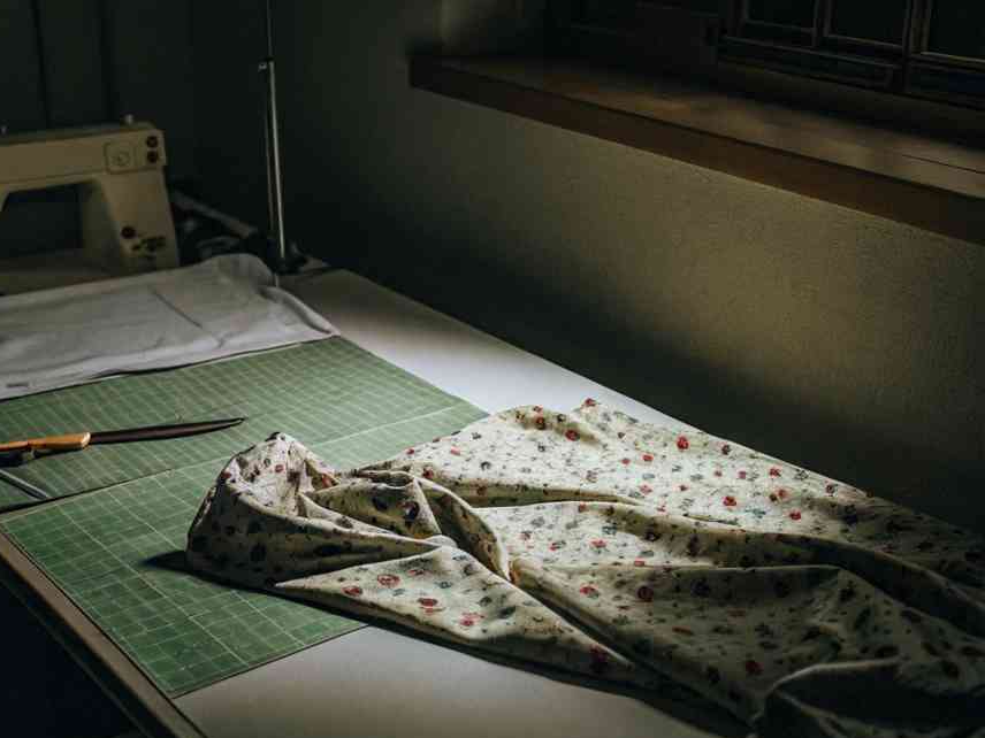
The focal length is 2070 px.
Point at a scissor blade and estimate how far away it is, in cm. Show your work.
Location: (162, 431)
Endpoints: (90, 439), (244, 421)
Size in the image = √((244 − 90)² + (439 − 421)²) = 155 px
Physical size ≈ 17.7 cm
Depth = focal length × physical size ÷ size in the image = 2070 × 17.7 ÷ 155 = 236.4 cm
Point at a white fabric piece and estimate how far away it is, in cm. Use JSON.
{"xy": [71, 336], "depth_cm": 262.7}
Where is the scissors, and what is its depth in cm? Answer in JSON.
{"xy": [45, 445], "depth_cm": 232.4}
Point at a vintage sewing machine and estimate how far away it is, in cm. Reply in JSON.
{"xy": [59, 162], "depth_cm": 278.5}
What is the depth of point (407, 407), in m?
2.43
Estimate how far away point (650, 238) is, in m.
2.49
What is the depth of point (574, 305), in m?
2.64
